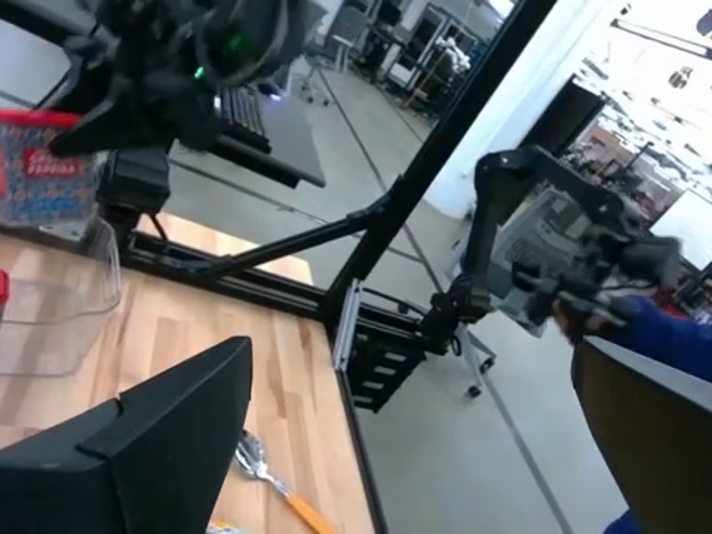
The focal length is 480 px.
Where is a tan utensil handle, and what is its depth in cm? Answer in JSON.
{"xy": [301, 509], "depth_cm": 53.6}
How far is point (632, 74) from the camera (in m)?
4.462
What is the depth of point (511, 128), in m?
4.319
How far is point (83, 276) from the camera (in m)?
0.629
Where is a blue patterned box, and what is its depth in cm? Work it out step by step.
Pixel: (37, 184)
Opposite edges: (32, 112), (44, 224)
Span in pixels = sqrt((44 - 32)^2 + (224 - 112)^2) = 113 px
Real span: about 9.0 cm
Distance from the camera = focal length * real span / span in pixels = 480 * 9.0 / 113 = 38.2 cm
